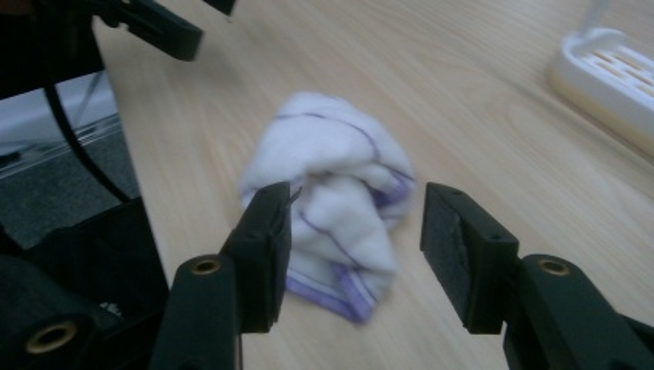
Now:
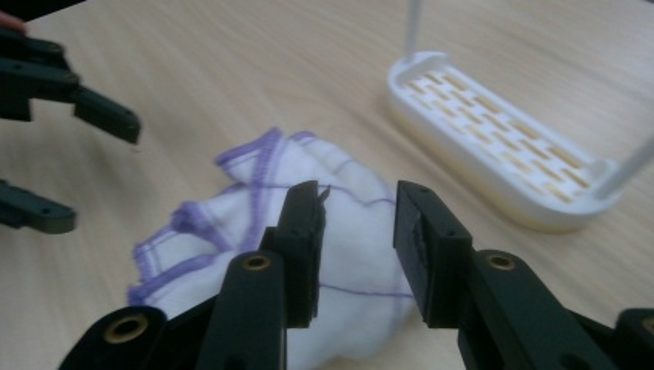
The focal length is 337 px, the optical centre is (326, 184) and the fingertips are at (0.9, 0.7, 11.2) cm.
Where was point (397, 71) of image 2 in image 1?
[571, 43]
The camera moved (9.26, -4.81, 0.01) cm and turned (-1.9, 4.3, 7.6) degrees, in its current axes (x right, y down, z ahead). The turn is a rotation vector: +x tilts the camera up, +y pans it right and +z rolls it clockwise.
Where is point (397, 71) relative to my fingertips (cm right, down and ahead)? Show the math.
Match in image 1: (571, 43)
Lens distortion: small
With the camera's turn undone = (571, 43) rotated by (1.9, -4.3, -7.6) degrees = (517, 8)
Shift in x = 517 − 397 = 120 px
Pixels from centre = 517 − 326 = 191 px
Depth = (focal length × move right − pixels from centre × move ahead) ÷ shift = (337 × 9.26 − 191 × 0.01) ÷ 120 = (3120.62 − 1.91) ÷ 120 = 3118.71 ÷ 120 = 26.0 cm
Right of the camera = (x − centre x) × depth ÷ focal length = (397 − 326) × 26.0 ÷ 337 = 5.5 cm
Down from the camera = (y − centre y) × depth ÷ focal length = (71 − 184) × 26.0 ÷ 337 = -8.7 cm
From the fingertips = (right, down, depth) − fingertips = (5.5, -8.7, 26.0) − (0.9, 0.7, 11.2) = (4.6, -9.4, 14.8) cm
Would the fingertips close on that exact spot? no
